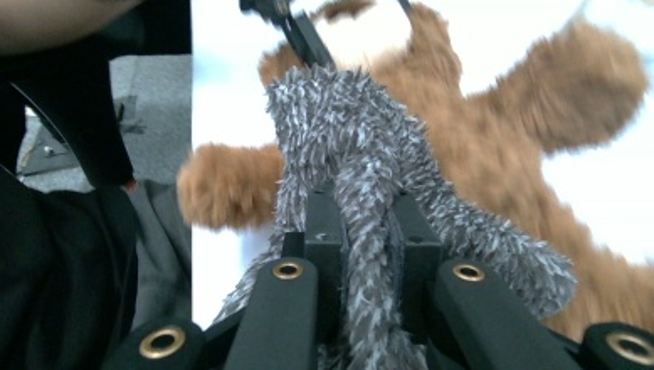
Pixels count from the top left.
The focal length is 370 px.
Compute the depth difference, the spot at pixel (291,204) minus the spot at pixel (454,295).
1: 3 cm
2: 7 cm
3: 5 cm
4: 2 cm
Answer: 3: 5 cm
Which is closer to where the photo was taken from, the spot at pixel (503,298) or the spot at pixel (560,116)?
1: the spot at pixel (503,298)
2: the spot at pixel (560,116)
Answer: 1: the spot at pixel (503,298)
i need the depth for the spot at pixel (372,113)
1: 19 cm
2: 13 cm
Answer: 2: 13 cm
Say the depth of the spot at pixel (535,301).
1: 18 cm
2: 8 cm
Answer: 2: 8 cm
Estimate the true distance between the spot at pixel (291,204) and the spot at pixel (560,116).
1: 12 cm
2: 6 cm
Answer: 1: 12 cm
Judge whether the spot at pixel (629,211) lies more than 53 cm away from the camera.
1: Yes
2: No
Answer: 2: No
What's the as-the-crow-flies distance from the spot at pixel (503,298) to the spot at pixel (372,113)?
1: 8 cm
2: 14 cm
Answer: 1: 8 cm
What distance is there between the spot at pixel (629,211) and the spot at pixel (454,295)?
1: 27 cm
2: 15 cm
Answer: 1: 27 cm
